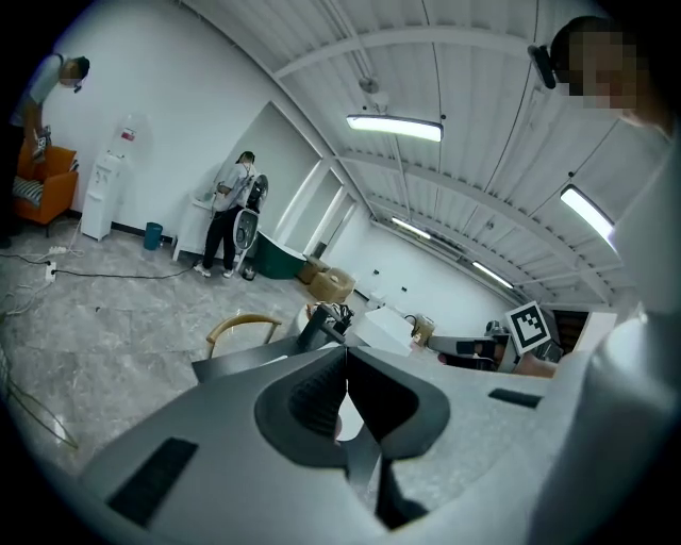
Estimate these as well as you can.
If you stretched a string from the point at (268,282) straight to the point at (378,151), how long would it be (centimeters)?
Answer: 287.1 centimeters.
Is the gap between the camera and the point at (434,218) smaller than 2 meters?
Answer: No.
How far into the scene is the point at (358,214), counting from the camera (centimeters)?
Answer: 470.8 centimeters.
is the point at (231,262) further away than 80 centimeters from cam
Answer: Yes.
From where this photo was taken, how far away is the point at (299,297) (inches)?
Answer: 104.3 inches.
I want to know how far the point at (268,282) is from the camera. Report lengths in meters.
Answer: 2.481 meters.
